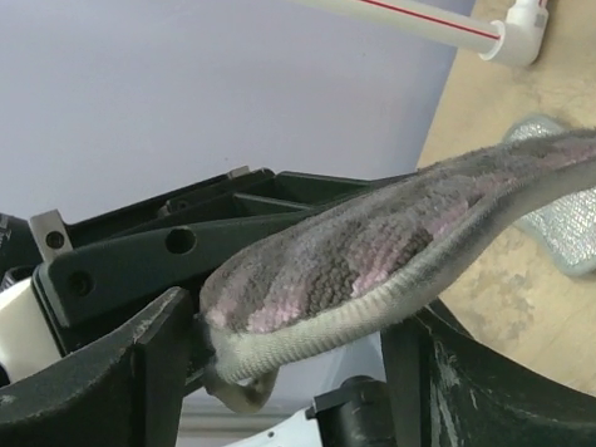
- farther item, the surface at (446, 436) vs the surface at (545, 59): The surface at (545, 59)
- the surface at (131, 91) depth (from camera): 559 mm
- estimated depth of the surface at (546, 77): 474 mm
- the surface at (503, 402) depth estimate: 72 mm
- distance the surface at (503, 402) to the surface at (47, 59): 558 mm
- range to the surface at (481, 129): 550 mm
